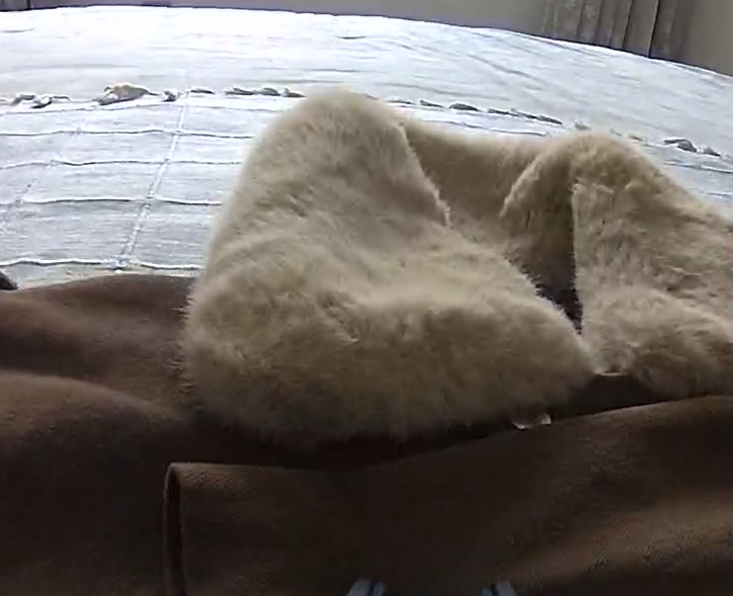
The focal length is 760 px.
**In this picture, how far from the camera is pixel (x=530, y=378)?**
It's roughly 20.5 centimetres from the lens.

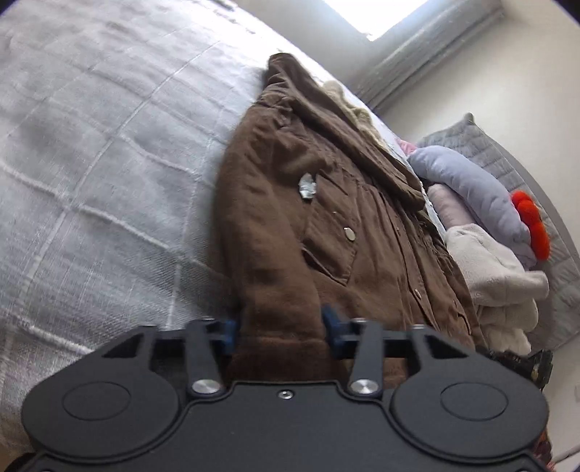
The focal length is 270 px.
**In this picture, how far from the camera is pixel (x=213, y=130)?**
It's roughly 23.2 centimetres from the lens.

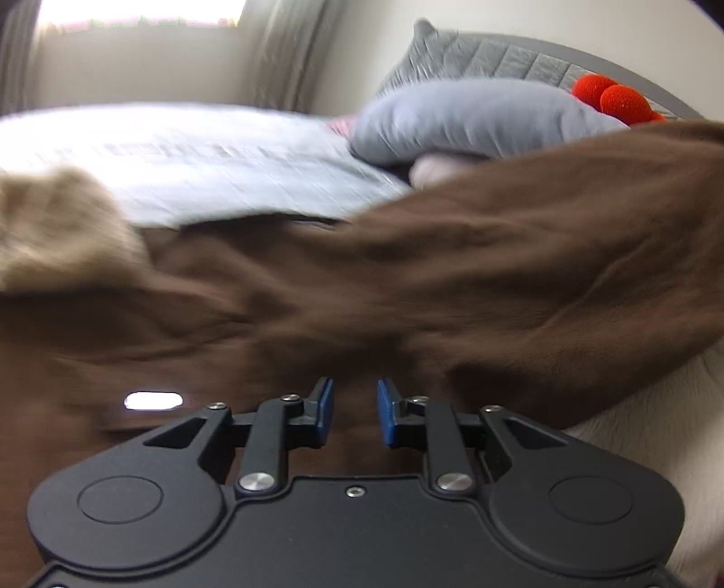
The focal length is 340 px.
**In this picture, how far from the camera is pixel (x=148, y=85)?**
It's roughly 142.7 centimetres from the lens.

